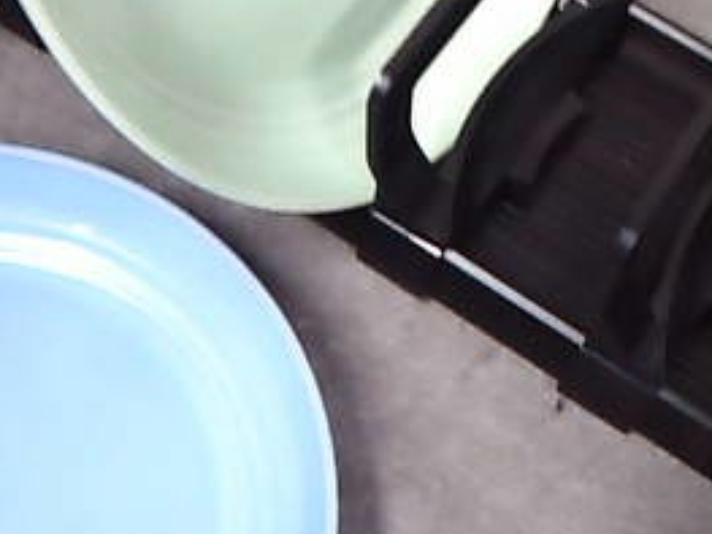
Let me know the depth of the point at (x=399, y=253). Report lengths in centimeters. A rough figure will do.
It's roughly 34cm from the lens.
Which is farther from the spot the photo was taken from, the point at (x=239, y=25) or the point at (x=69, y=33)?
Farther: the point at (x=239, y=25)
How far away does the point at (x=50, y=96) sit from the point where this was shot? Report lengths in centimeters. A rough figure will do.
Somewhere near 37cm.
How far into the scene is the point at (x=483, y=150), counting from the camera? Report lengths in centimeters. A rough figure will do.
Its depth is about 34cm.
